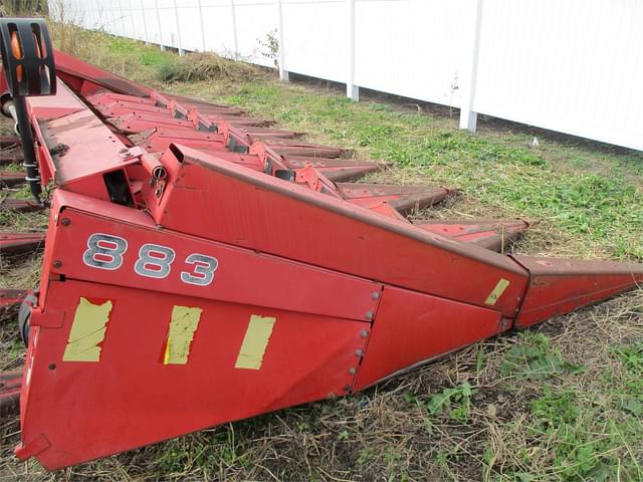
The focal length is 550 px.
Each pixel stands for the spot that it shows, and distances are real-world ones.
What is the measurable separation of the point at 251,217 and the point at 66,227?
488mm

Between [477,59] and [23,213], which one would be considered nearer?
[23,213]

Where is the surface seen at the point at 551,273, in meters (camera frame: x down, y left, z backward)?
(0.13, -0.94, -2.26)

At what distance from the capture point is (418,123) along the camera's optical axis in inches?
253

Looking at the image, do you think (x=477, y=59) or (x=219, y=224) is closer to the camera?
(x=219, y=224)

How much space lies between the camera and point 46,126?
92.9 inches

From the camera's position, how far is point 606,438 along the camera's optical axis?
1.84m

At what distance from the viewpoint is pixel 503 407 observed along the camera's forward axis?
2.04 m

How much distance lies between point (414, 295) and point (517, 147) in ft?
12.8

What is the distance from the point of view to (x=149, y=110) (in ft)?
14.1

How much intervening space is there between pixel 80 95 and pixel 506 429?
397 cm

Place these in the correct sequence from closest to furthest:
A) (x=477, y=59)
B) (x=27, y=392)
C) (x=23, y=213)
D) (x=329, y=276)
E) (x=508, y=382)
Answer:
(x=27, y=392)
(x=329, y=276)
(x=508, y=382)
(x=23, y=213)
(x=477, y=59)

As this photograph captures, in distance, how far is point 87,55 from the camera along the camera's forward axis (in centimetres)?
925

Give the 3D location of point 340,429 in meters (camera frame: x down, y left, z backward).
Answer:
(0.68, -0.07, -1.99)

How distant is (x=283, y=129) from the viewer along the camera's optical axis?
246 inches

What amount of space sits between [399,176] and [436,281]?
249 centimetres

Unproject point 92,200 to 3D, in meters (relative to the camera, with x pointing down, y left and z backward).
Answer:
(-0.11, 0.63, -1.52)

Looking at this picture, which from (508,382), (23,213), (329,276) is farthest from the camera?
(23,213)

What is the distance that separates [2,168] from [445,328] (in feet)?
14.4

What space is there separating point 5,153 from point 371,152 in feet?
11.0

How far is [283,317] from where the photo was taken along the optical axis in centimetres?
175

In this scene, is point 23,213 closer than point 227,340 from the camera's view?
No

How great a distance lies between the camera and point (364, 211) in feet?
6.11
